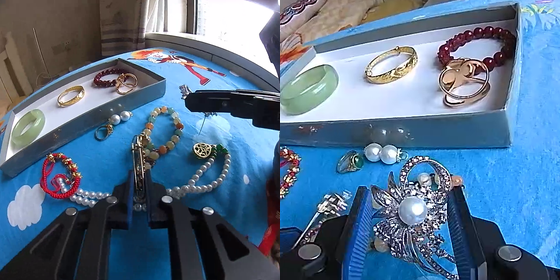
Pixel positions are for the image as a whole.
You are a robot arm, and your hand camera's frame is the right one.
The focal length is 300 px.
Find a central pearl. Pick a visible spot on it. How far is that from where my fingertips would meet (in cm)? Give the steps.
Where the fingertips would meet: at (412, 206), depth ≈ 12.9 cm
Central pearl: at (412, 209), depth ≈ 11.1 cm
Ahead = object depth − fingertip depth = 11.1 − 12.9 = -1.8 cm
Right of the fingertips ≈ 0.0 cm
Down from the fingertips ≈ -0.4 cm
Total distance = √(ahead² + right² + down²) = √((-1.8)² + 0.0² + (-0.4)²) = 1.8 cm
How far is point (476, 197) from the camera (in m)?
0.168
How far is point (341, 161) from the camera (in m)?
0.236
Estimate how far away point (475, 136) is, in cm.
18.7
